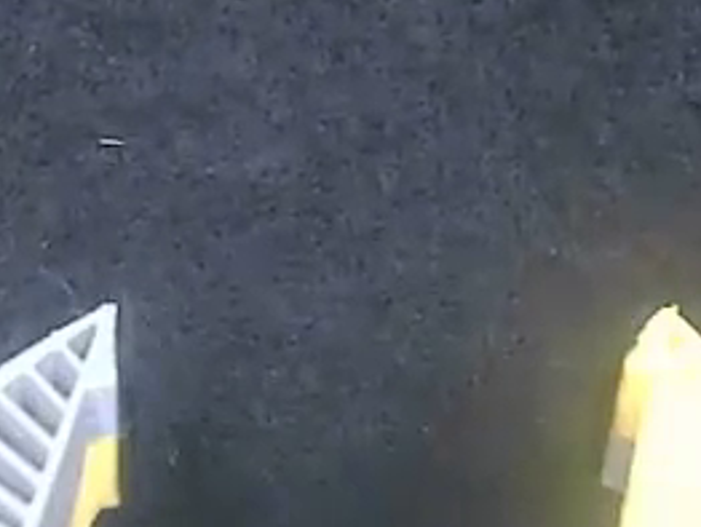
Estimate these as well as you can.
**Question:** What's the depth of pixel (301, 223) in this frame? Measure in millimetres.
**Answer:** Roughly 170 mm.

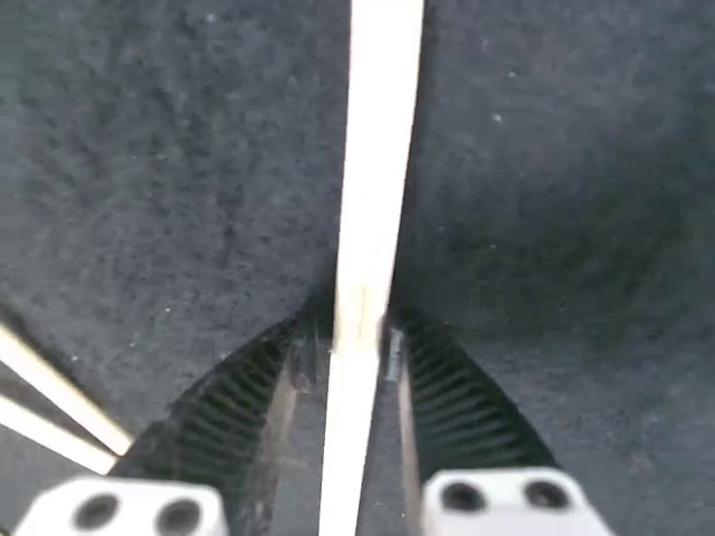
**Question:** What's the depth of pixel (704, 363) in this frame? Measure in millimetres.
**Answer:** Roughly 120 mm.

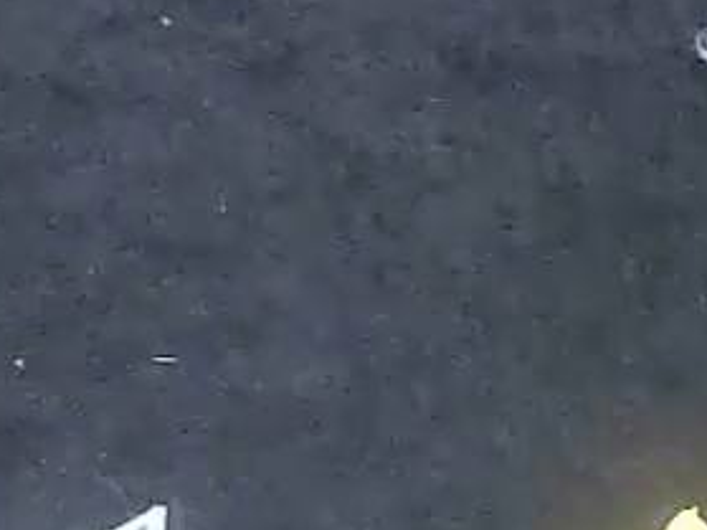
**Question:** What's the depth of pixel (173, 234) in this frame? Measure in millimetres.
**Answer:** Roughly 168 mm.

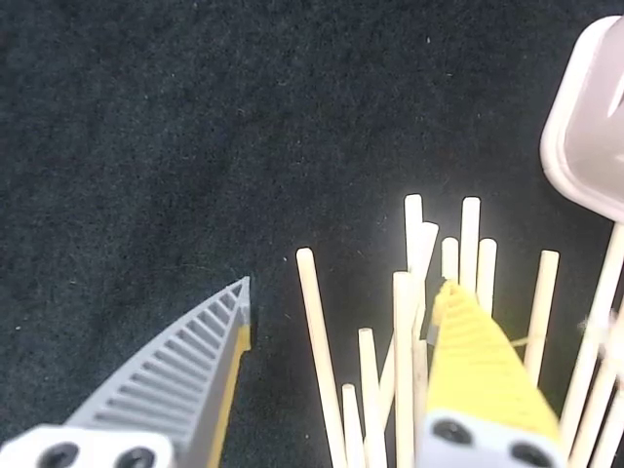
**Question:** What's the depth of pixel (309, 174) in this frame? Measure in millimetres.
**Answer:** Roughly 156 mm.

